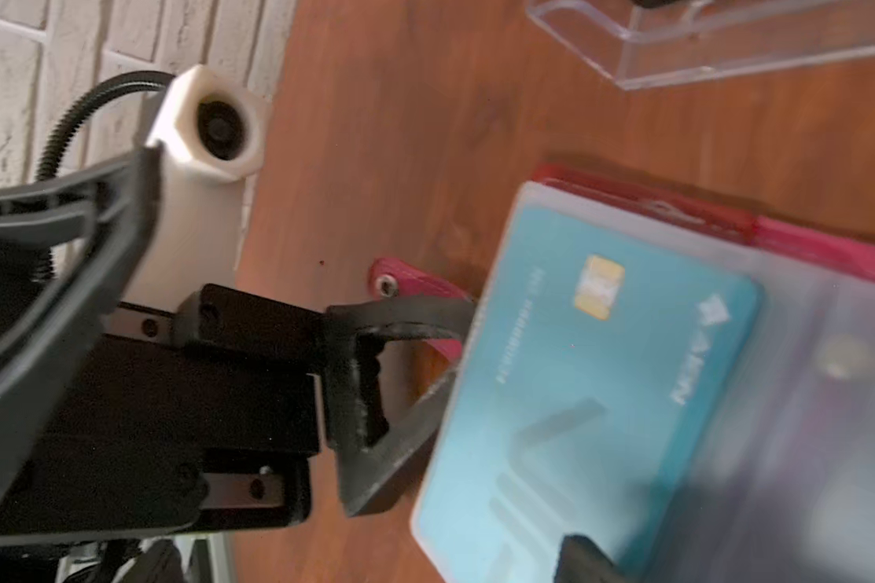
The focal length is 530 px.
Looking through the wrist camera, on which side of the gripper would you not find the cards at (583, 393): right or left? left
Which side of the cards at (583, 393) would you tap to send it away from the middle of the picture, left or right? left
